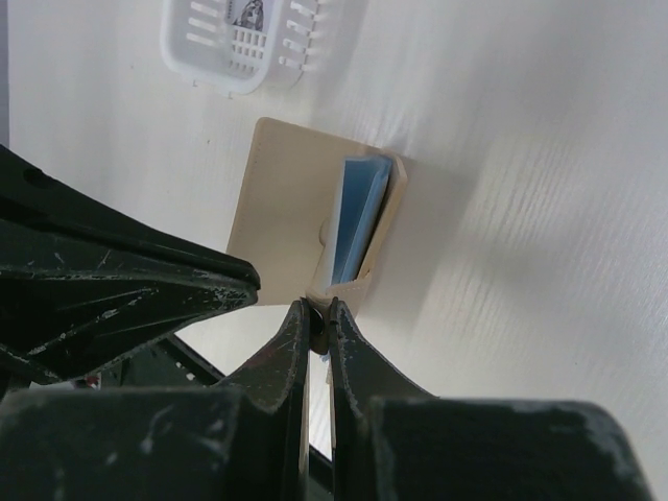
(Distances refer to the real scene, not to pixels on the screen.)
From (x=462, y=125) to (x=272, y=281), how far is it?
12.6 cm

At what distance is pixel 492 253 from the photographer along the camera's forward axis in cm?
20.3

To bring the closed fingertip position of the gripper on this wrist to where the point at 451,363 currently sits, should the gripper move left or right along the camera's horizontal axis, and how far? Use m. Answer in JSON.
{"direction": "right", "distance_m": 0.068}

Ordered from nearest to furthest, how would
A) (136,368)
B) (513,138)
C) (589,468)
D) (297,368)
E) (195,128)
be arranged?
(589,468) < (297,368) < (513,138) < (195,128) < (136,368)

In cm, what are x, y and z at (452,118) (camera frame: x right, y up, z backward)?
(6.0, 6.9, -20.7)

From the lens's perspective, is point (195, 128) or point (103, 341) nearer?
point (103, 341)

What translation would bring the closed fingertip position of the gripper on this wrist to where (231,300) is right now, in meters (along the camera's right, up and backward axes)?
(-0.036, 0.002, -0.009)

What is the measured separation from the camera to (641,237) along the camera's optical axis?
167 millimetres

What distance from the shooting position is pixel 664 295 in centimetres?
16.5

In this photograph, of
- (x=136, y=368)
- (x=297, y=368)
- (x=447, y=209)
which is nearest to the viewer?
(x=297, y=368)

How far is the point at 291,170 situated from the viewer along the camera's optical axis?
20.6 cm

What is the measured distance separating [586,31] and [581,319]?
124 mm

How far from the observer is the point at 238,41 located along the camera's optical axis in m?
0.282

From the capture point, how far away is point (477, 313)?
0.211 m

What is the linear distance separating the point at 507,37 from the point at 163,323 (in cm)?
19.6

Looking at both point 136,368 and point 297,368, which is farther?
point 136,368

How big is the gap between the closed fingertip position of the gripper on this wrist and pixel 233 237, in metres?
0.076

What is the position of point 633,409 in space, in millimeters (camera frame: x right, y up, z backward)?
(130, -68, -176)

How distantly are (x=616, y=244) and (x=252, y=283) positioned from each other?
15.4 centimetres

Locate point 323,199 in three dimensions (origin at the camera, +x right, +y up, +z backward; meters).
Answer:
(-0.006, 0.029, -0.218)

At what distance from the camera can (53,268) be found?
0.395 ft

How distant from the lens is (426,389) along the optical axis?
0.769 ft

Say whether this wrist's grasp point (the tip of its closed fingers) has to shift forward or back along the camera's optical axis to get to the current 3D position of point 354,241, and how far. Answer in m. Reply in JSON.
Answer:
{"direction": "forward", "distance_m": 0.024}

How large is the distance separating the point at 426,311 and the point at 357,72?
0.142m

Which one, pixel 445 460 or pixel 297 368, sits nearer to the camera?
pixel 445 460

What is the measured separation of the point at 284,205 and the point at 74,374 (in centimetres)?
11.6

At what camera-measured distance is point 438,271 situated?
22.1cm
